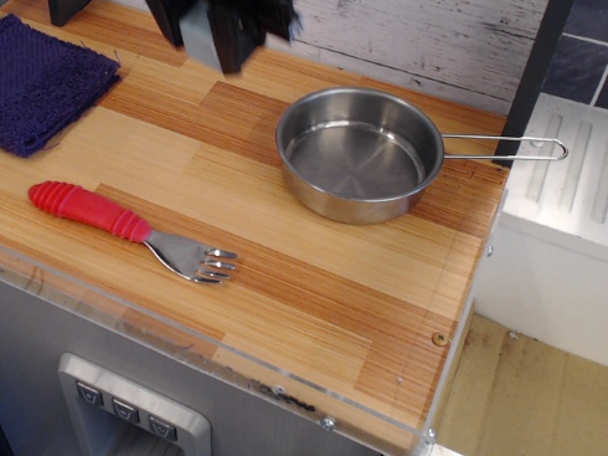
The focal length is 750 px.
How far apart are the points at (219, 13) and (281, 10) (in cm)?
2.8
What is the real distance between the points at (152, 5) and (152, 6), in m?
0.001
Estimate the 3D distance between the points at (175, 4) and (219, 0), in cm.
3.8
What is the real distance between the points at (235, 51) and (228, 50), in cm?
0.4
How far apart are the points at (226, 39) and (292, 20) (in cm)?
3.3
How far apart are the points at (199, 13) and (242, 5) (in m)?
0.06
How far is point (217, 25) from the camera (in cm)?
33.0
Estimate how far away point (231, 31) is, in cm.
32.6
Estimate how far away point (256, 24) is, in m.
0.33
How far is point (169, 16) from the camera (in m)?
0.36
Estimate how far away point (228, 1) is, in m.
0.32
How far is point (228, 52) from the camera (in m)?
0.34
